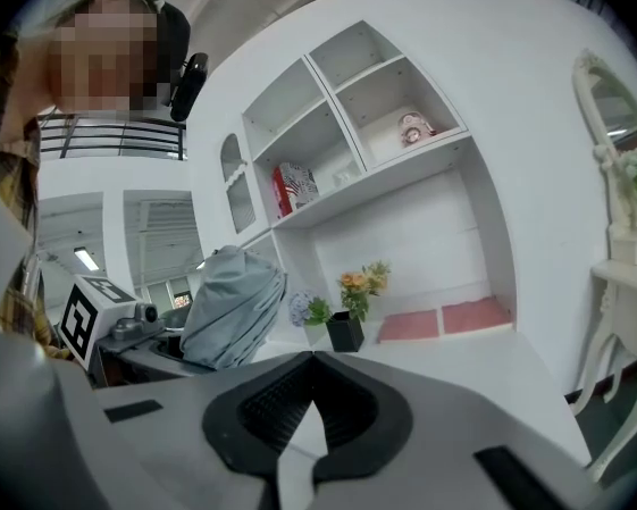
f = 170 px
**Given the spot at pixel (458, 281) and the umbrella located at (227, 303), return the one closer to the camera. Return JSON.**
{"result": "umbrella located at (227, 303)"}

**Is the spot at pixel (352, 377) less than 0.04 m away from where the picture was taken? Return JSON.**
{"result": false}

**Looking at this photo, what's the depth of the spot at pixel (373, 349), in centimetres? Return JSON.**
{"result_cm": 48.8}

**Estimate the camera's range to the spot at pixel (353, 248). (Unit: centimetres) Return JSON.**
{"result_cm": 74.1}

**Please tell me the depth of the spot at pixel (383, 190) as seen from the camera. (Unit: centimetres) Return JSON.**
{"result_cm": 58.4}

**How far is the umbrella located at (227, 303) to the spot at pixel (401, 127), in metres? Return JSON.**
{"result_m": 0.697}

